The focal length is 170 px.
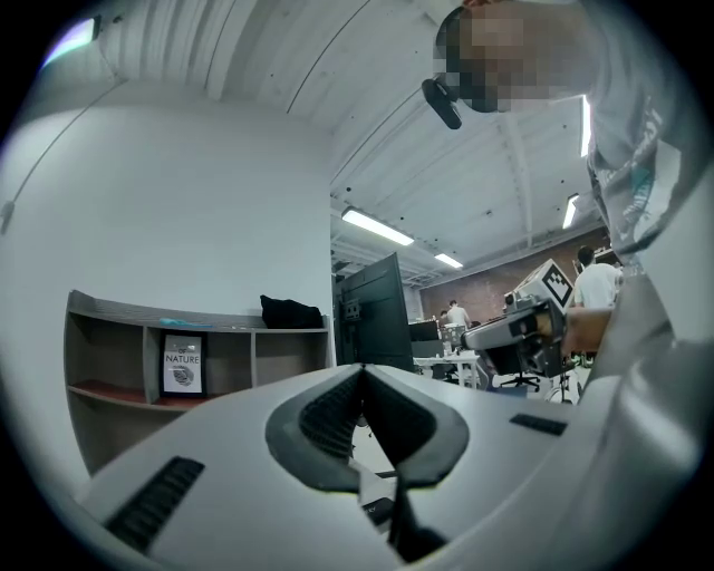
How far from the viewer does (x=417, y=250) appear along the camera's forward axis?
3.140 m

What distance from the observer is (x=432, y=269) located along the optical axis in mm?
4399

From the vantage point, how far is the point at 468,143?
1267 mm

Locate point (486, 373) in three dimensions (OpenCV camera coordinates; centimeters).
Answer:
(121.8, 86.0, 125.6)

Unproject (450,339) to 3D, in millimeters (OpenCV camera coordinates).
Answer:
(1304, 812, 2166)

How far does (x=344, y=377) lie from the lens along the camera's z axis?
9.0 centimetres

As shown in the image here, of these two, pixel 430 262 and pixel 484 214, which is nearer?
pixel 484 214

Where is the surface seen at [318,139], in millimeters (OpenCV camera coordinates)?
(-329, -1159, 1090)

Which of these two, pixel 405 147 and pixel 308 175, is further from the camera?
pixel 405 147

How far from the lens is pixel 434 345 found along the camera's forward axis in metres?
2.221

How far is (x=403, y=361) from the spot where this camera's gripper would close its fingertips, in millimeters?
881

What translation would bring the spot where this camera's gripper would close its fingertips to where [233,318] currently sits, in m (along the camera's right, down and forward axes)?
(-0.445, 0.070, 0.388)

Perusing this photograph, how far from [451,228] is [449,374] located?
2.620 m

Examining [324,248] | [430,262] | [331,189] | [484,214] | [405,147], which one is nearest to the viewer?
[324,248]

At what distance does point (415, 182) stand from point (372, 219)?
2.515 feet

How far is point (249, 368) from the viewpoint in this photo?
0.483 metres

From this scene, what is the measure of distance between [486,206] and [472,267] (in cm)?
260.0

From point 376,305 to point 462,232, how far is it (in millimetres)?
2897

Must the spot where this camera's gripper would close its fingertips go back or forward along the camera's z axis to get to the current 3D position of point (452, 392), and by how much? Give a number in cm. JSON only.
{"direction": "back", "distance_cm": 4.7}

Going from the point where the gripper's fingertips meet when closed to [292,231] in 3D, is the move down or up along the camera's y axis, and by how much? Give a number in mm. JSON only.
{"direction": "up", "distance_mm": 301}

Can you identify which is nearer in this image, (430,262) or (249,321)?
(249,321)

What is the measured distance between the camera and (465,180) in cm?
174.8

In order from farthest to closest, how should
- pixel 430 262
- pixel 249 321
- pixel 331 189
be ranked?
pixel 430 262
pixel 331 189
pixel 249 321

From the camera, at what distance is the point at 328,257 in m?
0.846

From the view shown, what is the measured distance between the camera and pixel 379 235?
2.839 metres

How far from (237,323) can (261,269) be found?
232 mm

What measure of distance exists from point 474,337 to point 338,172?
201.0cm
